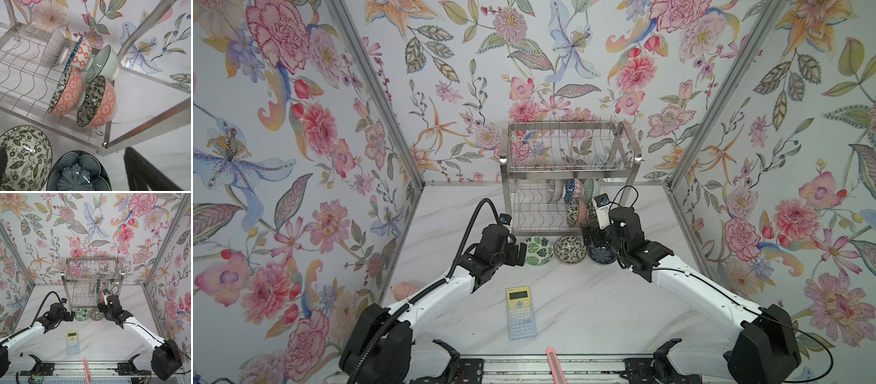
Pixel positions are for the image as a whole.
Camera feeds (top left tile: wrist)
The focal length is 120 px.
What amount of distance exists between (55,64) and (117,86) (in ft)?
0.745

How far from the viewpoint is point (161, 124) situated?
167 millimetres

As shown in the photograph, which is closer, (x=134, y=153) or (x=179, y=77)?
(x=134, y=153)

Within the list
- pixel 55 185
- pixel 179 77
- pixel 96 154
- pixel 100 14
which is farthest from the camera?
pixel 179 77

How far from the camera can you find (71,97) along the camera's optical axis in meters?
0.229

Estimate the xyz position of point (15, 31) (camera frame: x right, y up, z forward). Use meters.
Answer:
(-0.280, 0.212, 0.355)

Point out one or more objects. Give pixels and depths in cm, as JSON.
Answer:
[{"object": "dark blue bowl", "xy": [77, 177], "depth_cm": 26.1}]

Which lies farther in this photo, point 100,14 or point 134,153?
point 100,14

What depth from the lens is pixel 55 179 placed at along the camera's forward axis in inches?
8.89

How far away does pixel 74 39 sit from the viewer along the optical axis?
48.1 cm

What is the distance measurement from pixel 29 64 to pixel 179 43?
0.503 meters

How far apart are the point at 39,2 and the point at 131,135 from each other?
48.5 cm

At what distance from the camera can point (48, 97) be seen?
33.7 centimetres

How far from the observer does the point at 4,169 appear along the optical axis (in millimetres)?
83

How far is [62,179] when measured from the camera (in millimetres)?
244

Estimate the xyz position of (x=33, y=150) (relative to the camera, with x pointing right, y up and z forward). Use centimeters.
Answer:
(-13.9, -11.6, 25.3)

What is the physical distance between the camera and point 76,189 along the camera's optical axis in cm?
25.3

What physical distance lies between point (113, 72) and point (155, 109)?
21.2 cm
